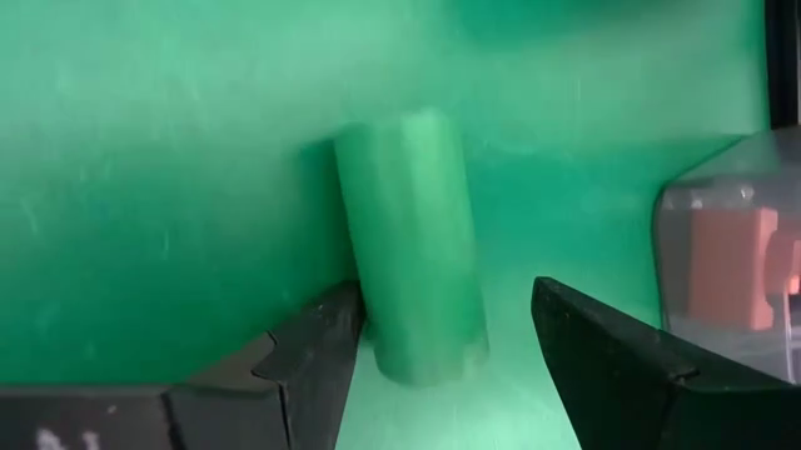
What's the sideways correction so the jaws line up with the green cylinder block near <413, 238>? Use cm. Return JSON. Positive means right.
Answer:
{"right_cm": -0.8}
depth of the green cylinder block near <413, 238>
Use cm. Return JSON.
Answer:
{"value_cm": 9.1}
